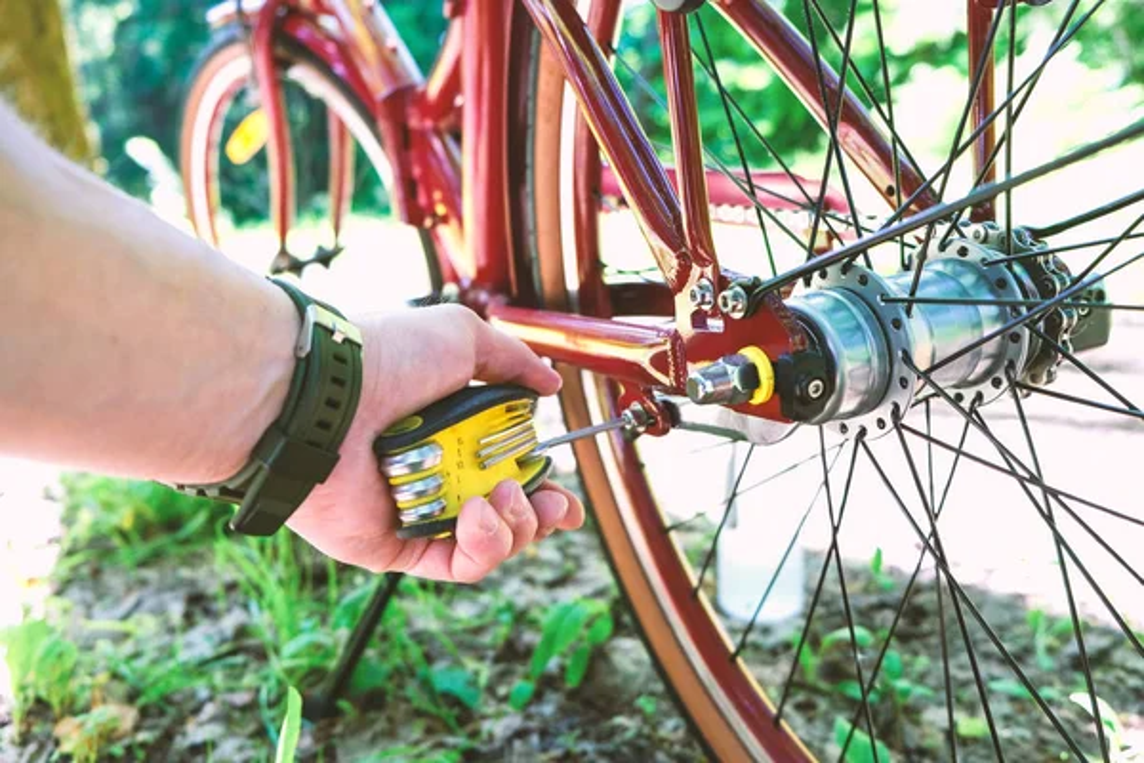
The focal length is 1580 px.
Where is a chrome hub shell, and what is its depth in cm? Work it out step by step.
Location: (914, 334)
Edges: (826, 355), (1024, 294)
Size in pixels = sqrt((1024 - 826)^2 + (355 - 294)^2) = 207 px
Physical size: about 6.5 cm
Distance = focal length * physical size / size in pixels = 1580 * 6.5 / 207 = 49.6 cm
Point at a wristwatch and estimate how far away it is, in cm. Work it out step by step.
Location: (298, 422)
Edges: (248, 535), (344, 317)
Size in pixels = sqrt((344 - 248)^2 + (535 - 317)^2) = 238 px
Physical size: about 7.1 cm
Distance = focal length * physical size / size in pixels = 1580 * 7.1 / 238 = 47.1 cm
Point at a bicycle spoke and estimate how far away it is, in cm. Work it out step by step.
Location: (1062, 569)
Edges: (1009, 374), (1104, 760)
Size in pixels = sqrt((1104 - 1009)^2 + (760 - 374)^2) = 398 px
Physical size: about 13.3 cm
Distance = focal length * physical size / size in pixels = 1580 * 13.3 / 398 = 52.8 cm
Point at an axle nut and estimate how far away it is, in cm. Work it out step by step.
Location: (733, 380)
Edges: (687, 390), (773, 371)
Size in pixels = sqrt((773 - 687)^2 + (390 - 371)^2) = 88 px
Physical size: about 2.8 cm
Distance = focal length * physical size / size in pixels = 1580 * 2.8 / 88 = 50.3 cm
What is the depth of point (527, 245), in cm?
66.5
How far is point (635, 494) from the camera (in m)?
0.654
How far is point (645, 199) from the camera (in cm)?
53.5
